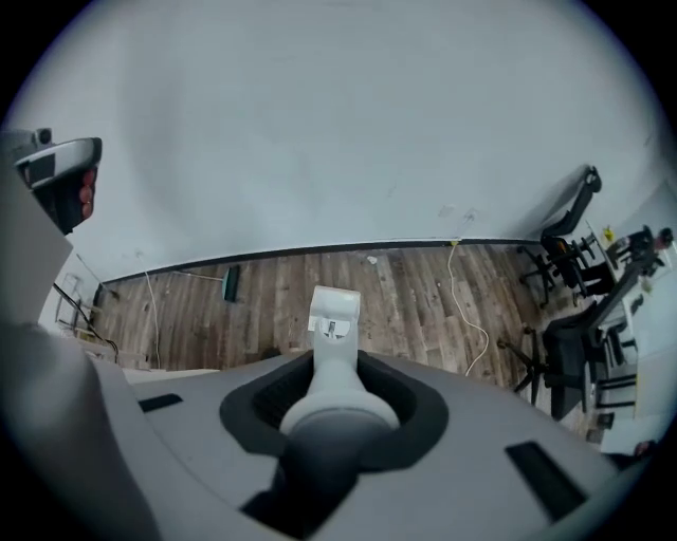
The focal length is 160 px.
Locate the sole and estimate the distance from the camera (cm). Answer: Can't see any sole
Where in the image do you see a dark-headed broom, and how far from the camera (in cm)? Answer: (231, 284), 97.8 centimetres
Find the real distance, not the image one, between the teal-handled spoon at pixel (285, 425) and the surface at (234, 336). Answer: Can't see any teal-handled spoon
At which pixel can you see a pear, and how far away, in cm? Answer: Not found
